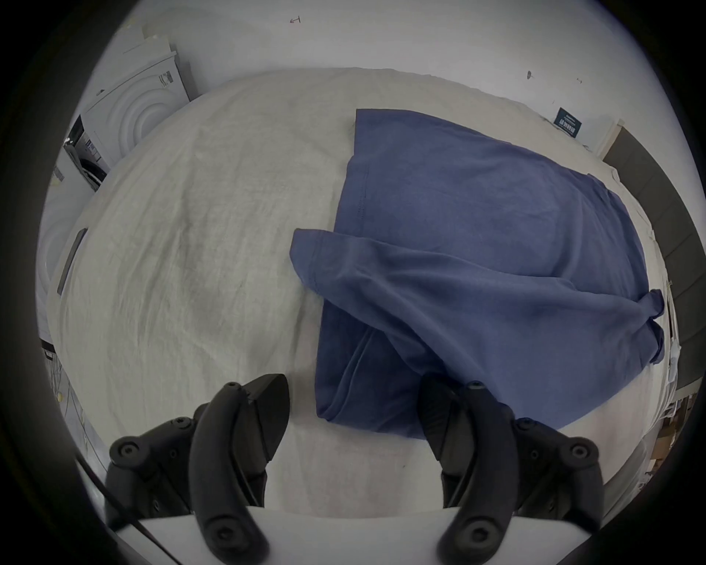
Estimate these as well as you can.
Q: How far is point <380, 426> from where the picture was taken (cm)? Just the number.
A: 10.2
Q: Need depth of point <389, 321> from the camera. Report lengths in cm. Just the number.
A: 14.0
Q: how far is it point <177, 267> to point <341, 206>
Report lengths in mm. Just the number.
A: 154
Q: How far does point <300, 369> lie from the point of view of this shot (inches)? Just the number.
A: 4.5
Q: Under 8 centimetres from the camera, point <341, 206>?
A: no
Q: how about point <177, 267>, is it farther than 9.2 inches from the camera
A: no
